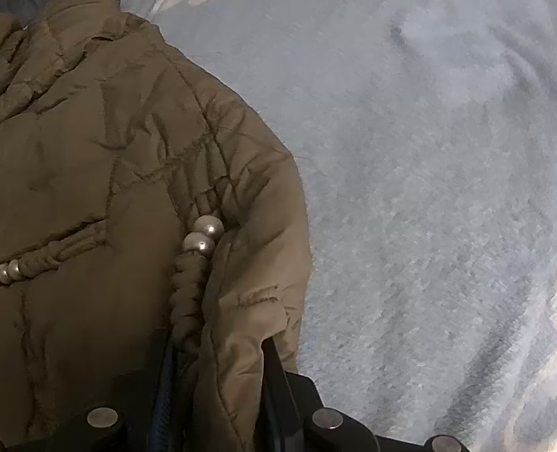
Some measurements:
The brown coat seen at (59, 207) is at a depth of 18cm.
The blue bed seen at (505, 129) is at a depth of 18cm.
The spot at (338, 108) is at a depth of 21cm.
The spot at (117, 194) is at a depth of 17cm.
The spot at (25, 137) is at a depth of 24cm.
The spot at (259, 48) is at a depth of 26cm.
